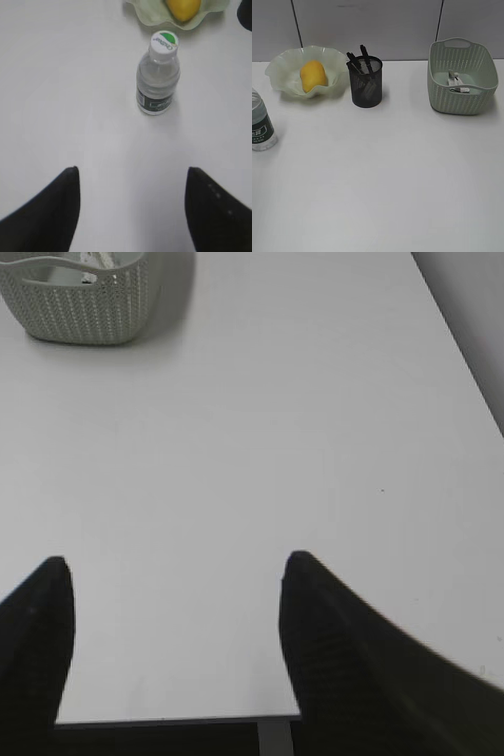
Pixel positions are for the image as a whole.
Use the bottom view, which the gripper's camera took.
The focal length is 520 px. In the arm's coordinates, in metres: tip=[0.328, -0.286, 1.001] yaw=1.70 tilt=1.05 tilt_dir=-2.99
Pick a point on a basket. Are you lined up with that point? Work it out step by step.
Basket: pixel (78, 300)
Where the gripper would land if lowered straight down: (193, 752)
Gap right in the picture ≈ -0.086 m
Gap up in the picture ≈ 0.339 m
Picture right, in the arm's axes = (cos(yaw), sin(yaw)) = (cos(1.70), sin(1.70)) = (-0.129, 0.992)
Picture up, in the arm's axes = (-sin(yaw), cos(yaw)) = (-0.992, -0.129)
Move = gap right · picture right + gap up · picture up = -0.086 · (-0.129, 0.992) + 0.339 · (-0.992, -0.129) = (-0.325, -0.129) m
Goal = tip + move = (0.328, -0.286) + (-0.325, -0.129) = (0.003, -0.415) m
Length of the move = √((-0.325)² + (-0.129)²) = 0.350 m
Lined up (within 0.02 m)? 0.350 ≥ 0.02, so no
